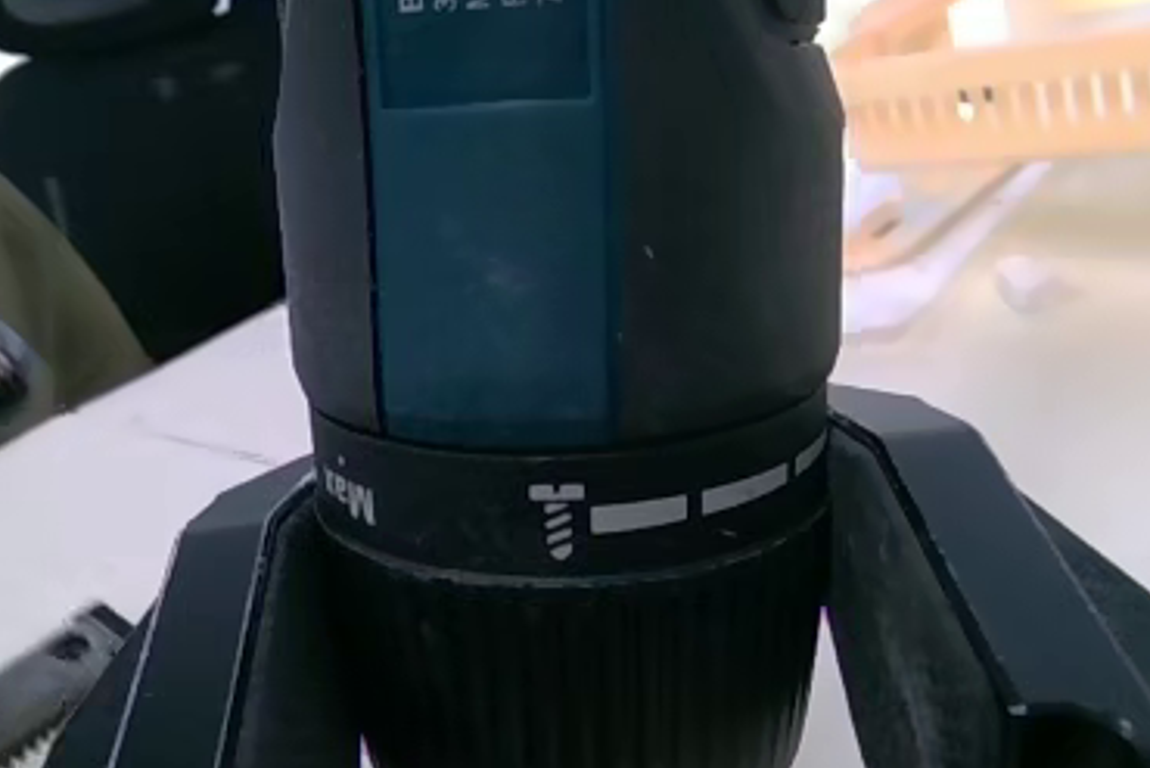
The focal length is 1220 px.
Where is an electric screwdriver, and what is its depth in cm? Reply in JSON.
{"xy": [564, 113], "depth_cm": 6.8}
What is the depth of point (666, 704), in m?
0.08
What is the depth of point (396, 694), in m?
0.09
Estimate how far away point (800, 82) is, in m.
0.07
